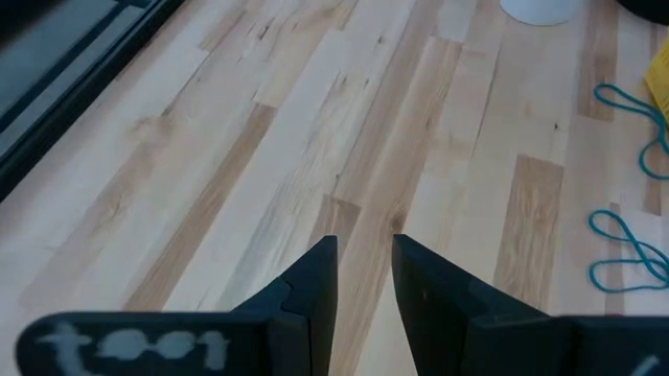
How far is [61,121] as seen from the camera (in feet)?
1.275

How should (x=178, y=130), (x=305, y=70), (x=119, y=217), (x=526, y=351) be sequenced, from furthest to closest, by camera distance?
(x=305, y=70), (x=178, y=130), (x=119, y=217), (x=526, y=351)

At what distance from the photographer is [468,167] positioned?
0.348m

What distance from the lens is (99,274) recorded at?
31.3 centimetres

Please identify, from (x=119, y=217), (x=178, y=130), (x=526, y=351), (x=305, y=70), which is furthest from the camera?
(x=305, y=70)

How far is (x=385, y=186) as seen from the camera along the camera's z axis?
34.3cm

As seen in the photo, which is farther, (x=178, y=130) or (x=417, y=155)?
(x=178, y=130)

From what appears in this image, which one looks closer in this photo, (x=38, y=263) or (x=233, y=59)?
(x=38, y=263)

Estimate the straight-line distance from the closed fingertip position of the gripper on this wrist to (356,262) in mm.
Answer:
204

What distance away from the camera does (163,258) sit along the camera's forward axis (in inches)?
12.51

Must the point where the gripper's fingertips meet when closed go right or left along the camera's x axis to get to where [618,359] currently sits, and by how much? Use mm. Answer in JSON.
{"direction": "right", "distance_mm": 21}

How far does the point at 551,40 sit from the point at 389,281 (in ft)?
1.236

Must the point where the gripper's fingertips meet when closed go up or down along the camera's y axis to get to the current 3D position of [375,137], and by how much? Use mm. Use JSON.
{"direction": "up", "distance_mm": 78}

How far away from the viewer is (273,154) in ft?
1.200

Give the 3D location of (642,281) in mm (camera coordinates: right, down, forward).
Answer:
(264, 78, 289)

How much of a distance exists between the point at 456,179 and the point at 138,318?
0.339 metres

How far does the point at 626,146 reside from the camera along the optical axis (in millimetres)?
351

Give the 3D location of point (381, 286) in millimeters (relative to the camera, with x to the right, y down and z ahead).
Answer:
(39, 84, 298)

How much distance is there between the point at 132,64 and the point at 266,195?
27.7 cm

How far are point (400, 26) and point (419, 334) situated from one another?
45.2cm

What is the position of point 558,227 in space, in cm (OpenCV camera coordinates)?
(20.8, 3.3, 31.5)

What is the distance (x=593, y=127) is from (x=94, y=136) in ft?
1.833

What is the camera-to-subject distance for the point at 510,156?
35.2 cm

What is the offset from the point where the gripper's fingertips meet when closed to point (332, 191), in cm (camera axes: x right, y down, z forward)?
(-1.4, -1.9, 23.3)

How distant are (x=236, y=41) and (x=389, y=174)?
282 mm

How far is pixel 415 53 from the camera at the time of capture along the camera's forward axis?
42.5 cm
